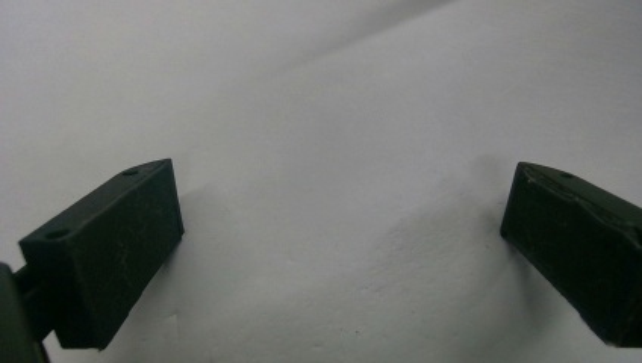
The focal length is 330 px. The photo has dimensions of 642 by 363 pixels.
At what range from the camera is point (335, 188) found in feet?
0.324

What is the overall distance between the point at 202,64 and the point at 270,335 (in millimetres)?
92

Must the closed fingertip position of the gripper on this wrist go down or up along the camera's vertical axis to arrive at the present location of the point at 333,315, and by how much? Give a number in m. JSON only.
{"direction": "down", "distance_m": 0.028}

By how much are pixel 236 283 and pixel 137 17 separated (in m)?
0.108

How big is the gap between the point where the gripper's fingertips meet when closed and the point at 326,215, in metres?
0.020

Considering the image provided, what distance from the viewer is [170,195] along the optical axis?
8.9 centimetres

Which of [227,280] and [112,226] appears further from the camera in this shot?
[227,280]

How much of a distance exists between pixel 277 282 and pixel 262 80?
68 mm

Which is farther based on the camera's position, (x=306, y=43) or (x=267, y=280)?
(x=306, y=43)

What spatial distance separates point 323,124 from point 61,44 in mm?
99

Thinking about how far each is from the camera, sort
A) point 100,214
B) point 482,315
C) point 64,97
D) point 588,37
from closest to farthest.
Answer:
1. point 100,214
2. point 482,315
3. point 64,97
4. point 588,37

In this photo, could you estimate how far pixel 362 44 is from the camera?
0.123 m

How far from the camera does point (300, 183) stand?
0.099m

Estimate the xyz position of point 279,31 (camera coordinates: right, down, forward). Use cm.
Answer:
(-1.5, -5.7, 12.4)

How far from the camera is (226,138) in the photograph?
0.104 metres

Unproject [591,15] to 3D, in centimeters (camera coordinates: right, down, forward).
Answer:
(11.2, -6.8, 13.4)

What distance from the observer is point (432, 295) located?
0.287 feet

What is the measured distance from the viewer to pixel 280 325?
82mm

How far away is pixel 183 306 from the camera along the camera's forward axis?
0.084m

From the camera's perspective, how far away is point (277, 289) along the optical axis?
0.086m

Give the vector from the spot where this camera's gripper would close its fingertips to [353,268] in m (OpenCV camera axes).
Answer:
(-0.001, 0.017, -0.023)

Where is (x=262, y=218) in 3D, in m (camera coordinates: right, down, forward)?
(-0.016, 0.011, 0.094)

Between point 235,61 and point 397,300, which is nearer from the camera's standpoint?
point 397,300

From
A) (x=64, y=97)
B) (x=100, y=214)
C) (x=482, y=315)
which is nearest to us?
(x=100, y=214)

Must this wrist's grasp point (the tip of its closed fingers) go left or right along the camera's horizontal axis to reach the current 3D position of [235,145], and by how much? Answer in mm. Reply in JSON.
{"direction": "left", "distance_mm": 37}

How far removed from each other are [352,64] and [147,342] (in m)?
0.105

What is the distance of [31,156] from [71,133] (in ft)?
0.041
